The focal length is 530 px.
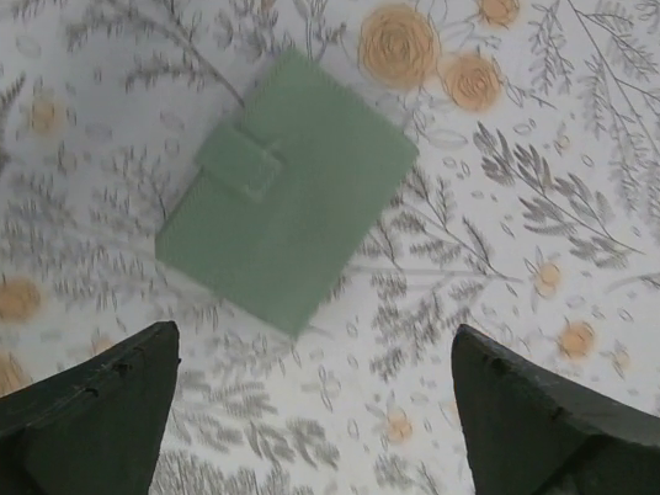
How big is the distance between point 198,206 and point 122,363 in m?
0.119

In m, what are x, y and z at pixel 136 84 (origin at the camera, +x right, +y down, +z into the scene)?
(-0.086, -0.072, 0.234)

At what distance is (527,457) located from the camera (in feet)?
0.313

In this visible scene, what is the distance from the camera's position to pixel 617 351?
0.282 metres

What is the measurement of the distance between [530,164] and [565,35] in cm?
6.7

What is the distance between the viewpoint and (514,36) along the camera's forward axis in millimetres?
266

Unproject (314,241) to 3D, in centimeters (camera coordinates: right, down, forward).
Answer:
(-0.7, -0.2, 23.5)

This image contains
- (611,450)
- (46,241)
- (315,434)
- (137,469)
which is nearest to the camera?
(611,450)

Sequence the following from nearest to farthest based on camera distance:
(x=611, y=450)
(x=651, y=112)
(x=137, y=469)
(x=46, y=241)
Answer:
(x=611, y=450), (x=137, y=469), (x=46, y=241), (x=651, y=112)

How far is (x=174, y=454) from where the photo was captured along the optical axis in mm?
242

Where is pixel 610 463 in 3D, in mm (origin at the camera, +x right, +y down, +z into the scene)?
(37, 28, 68)

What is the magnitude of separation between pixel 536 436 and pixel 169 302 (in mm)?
185

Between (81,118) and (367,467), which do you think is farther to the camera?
(367,467)

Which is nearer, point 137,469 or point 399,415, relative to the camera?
point 137,469

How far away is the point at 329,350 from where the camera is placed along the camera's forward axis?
25.4 centimetres

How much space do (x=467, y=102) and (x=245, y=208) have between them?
0.401ft

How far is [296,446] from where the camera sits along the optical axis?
0.827 ft

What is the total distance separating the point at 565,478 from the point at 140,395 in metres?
0.087

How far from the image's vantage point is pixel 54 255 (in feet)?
0.756

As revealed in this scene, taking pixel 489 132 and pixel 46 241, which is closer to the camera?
pixel 46 241

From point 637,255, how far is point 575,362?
6.6 cm

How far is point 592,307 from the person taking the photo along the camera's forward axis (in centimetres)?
27.8

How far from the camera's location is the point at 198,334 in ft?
0.796
